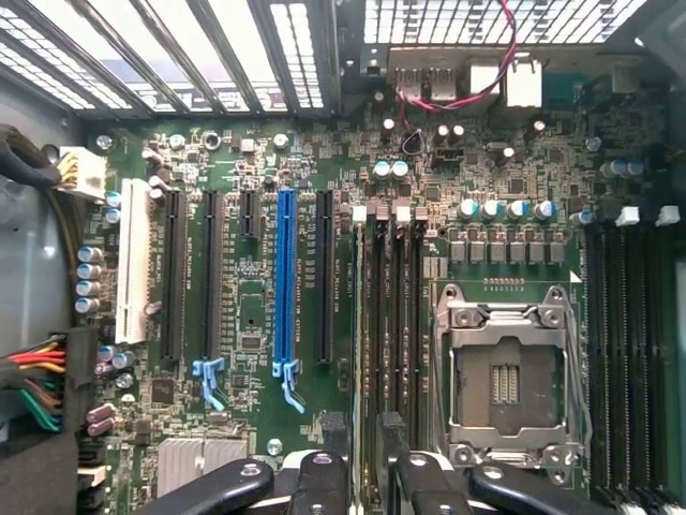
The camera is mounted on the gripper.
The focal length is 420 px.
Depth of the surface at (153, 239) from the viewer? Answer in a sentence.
The surface at (153, 239) has a depth from the camera of 23.2 centimetres.

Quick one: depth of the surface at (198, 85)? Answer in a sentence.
The camera is separated from the surface at (198, 85) by 20.1 centimetres.

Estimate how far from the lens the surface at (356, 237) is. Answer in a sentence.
From the look of it, the surface at (356, 237) is 22.1 centimetres from the camera.

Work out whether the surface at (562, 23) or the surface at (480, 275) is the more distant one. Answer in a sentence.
Of the surface at (562, 23) and the surface at (480, 275), the more distant from the viewpoint is the surface at (480, 275).

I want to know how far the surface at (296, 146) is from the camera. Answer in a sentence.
Looking through the camera, the surface at (296, 146) is about 23.5 centimetres away.

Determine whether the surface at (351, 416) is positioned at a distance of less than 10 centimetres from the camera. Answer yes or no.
No

